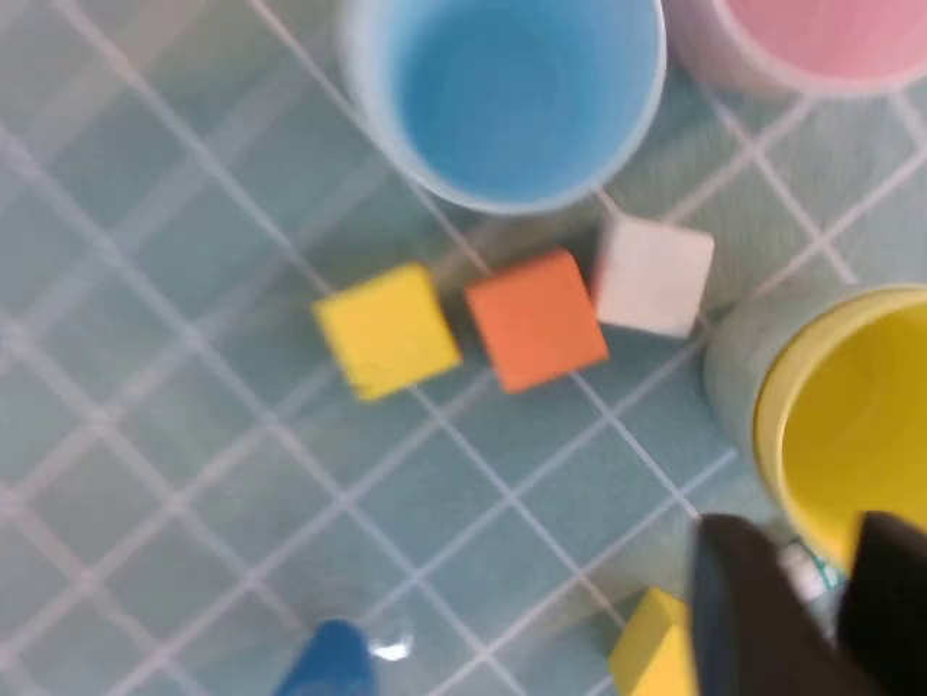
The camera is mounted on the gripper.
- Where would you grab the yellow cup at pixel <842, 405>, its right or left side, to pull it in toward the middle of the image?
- left
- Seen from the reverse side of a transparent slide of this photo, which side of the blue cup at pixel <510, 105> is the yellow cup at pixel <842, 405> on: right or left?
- left
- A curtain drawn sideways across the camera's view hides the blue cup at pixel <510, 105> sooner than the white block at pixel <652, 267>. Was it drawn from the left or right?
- left
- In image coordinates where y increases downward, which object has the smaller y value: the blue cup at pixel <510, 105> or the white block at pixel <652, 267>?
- the blue cup
